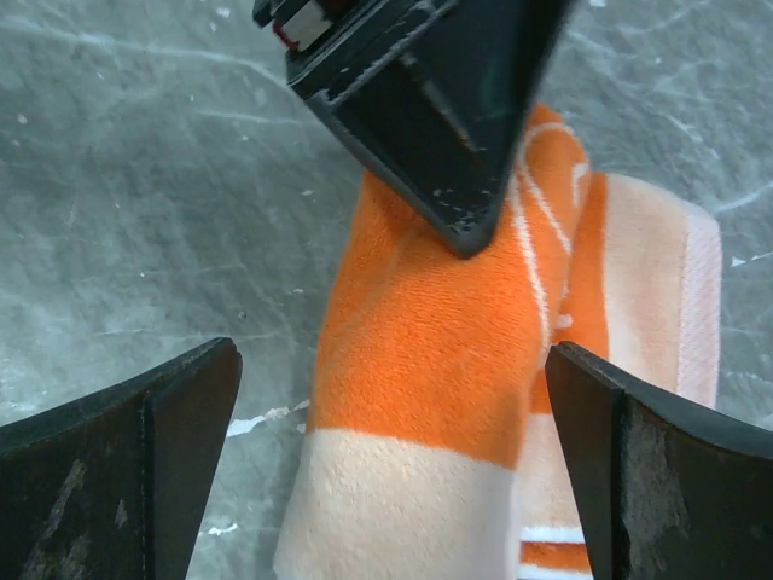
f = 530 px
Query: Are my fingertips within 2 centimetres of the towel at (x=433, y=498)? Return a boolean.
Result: False
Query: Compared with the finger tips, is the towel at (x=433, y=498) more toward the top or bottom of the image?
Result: Bottom
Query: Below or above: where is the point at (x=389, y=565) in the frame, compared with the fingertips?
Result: Below
